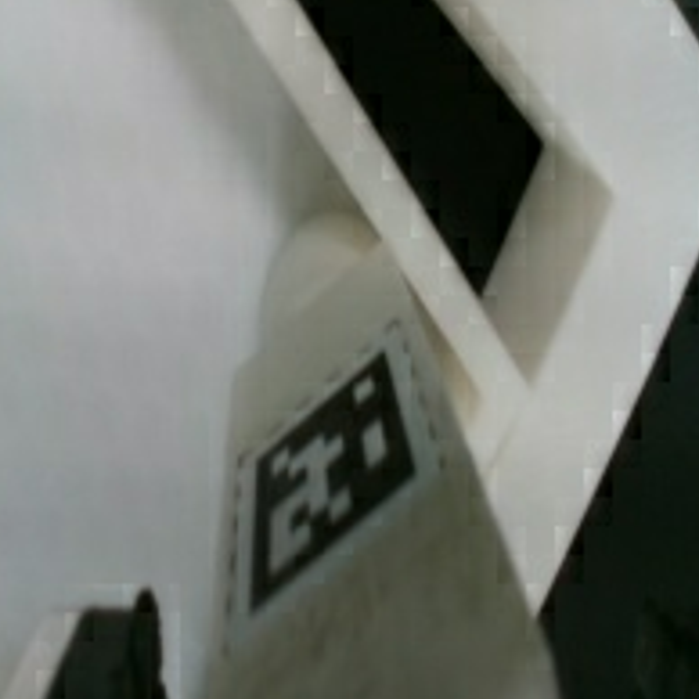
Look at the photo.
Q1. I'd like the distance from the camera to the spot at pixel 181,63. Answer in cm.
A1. It's roughly 11.4 cm from the lens.

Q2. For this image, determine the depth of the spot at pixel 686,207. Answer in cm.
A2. Its depth is about 10.5 cm.

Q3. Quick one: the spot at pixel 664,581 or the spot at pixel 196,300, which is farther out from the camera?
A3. The spot at pixel 664,581 sits farther back.

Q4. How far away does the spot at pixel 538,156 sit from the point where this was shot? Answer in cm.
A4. 12.9 cm, roughly.

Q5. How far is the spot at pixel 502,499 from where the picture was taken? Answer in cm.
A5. 11.2 cm or so.

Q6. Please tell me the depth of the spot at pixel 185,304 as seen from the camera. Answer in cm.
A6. About 12.4 cm.

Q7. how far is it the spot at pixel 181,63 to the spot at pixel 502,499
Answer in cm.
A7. Close to 8.0 cm.

